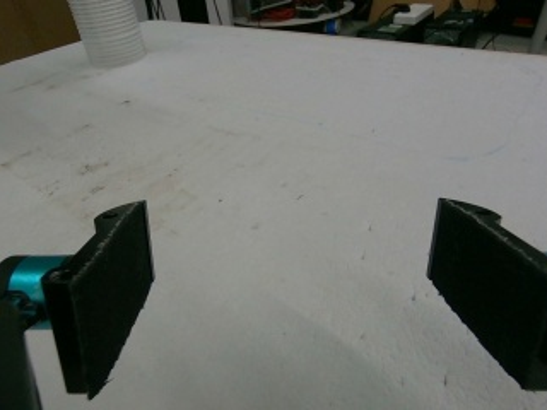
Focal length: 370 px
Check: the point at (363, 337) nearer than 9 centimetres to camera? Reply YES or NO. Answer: NO
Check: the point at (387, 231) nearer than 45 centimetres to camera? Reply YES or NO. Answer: YES
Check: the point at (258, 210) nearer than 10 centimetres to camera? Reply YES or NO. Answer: NO
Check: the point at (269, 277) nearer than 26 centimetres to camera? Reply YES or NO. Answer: YES
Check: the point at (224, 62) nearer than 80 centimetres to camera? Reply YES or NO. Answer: YES
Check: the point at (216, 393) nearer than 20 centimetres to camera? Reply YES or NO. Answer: YES
